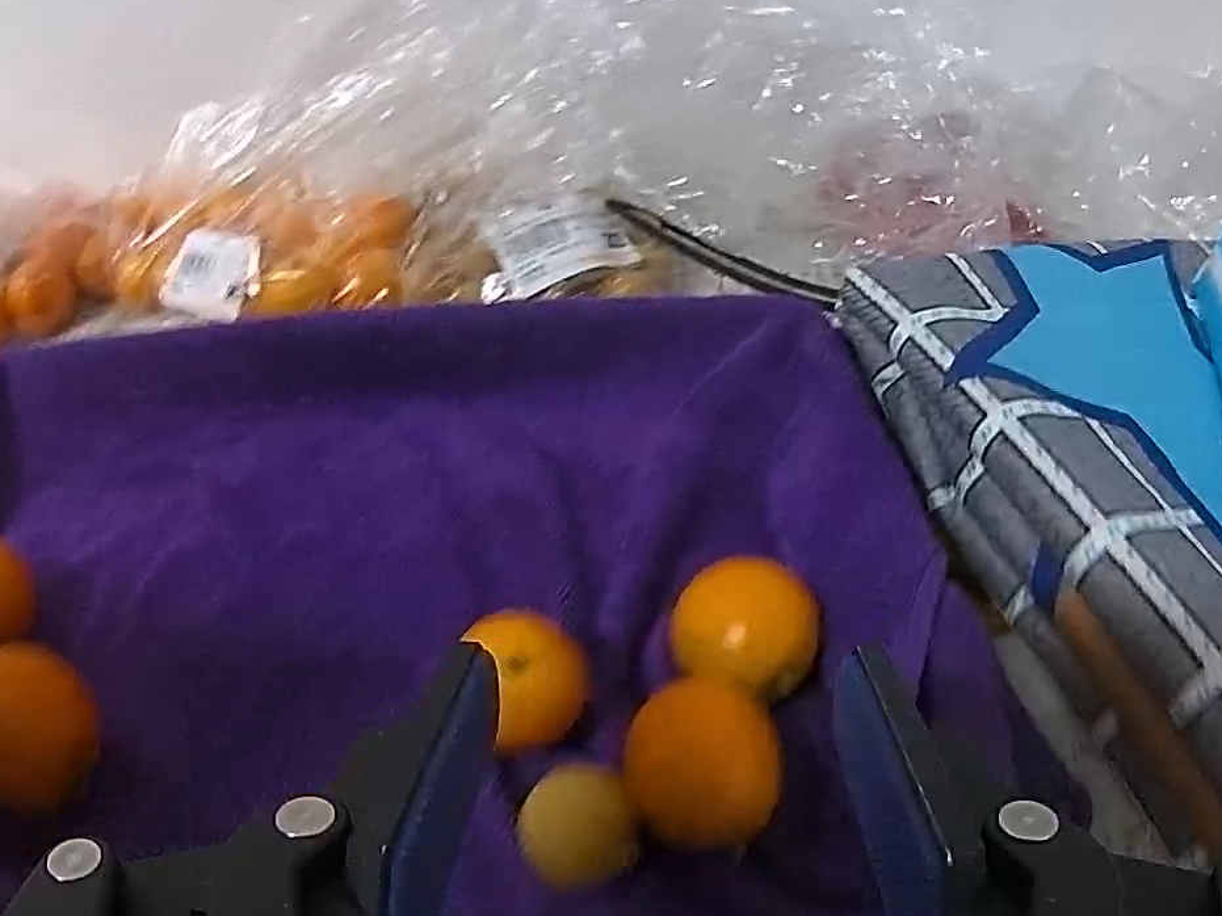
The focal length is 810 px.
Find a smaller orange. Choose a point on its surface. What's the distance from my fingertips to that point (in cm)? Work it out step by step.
Where the fingertips would meet: at (673, 681), depth ≈ 12.9 cm
Smaller orange: at (545, 680), depth ≈ 16.2 cm
Forward = object depth - fingertip depth = 16.2 - 12.9 = 3.3 cm
Right of the fingertips ≈ -2.6 cm
Down from the fingertips ≈ 1.0 cm
Straight-line distance = sqrt(forward^2 + right^2 + down^2) = sqrt(3.3^2 + (-2.6)^2 + 1.0^2) = 4.3 cm
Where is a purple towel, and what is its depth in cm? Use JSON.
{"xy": [260, 520], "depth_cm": 23.1}
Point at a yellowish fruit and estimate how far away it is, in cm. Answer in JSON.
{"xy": [574, 816], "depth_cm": 14.7}
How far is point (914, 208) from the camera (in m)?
0.32
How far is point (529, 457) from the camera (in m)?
0.25
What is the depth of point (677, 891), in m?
0.15
